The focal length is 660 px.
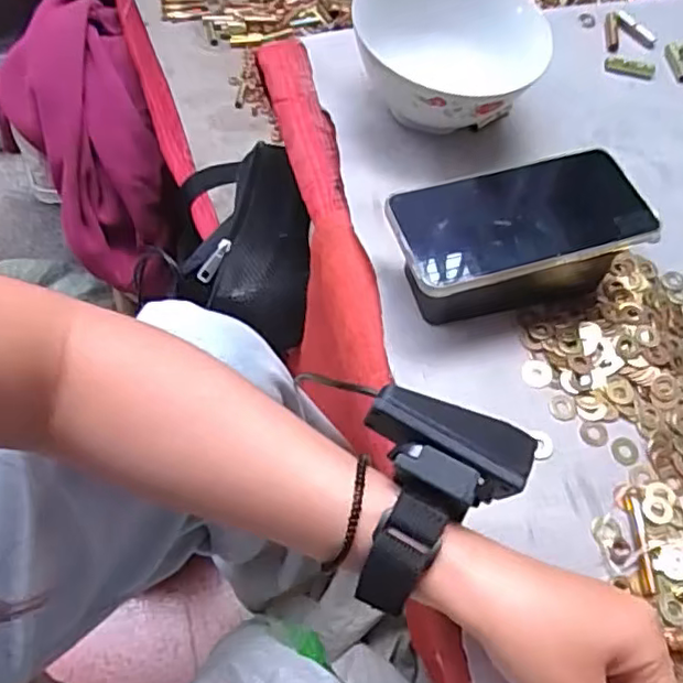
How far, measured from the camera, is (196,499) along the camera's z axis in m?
0.28

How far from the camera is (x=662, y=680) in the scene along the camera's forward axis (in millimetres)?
267

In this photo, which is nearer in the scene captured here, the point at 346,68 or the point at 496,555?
the point at 496,555

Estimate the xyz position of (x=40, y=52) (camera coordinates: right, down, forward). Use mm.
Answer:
(-421, -404, 927)

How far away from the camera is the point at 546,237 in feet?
1.34

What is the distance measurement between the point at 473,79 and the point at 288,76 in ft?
0.49

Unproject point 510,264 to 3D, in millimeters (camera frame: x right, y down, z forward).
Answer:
(101, -46, 396)

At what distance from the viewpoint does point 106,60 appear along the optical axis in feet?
3.04

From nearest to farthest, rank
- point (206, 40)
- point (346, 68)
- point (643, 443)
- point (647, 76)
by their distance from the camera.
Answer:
point (643, 443), point (346, 68), point (647, 76), point (206, 40)

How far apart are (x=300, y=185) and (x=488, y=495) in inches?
12.05

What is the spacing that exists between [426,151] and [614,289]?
0.18 metres

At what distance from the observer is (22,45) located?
92.8 cm

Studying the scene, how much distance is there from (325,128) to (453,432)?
32.6 cm

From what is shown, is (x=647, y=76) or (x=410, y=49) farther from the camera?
(x=647, y=76)

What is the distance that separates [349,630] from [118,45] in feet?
2.75

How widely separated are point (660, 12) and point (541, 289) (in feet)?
1.25

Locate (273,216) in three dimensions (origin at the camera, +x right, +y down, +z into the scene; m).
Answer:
(-0.065, -0.119, 0.633)

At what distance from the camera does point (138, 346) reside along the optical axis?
0.28 meters

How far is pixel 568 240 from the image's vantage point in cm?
40.1

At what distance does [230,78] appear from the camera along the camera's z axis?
0.84 meters

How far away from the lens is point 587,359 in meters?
0.43

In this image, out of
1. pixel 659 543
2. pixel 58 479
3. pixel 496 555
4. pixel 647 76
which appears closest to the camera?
pixel 496 555

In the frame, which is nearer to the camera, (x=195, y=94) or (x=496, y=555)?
(x=496, y=555)
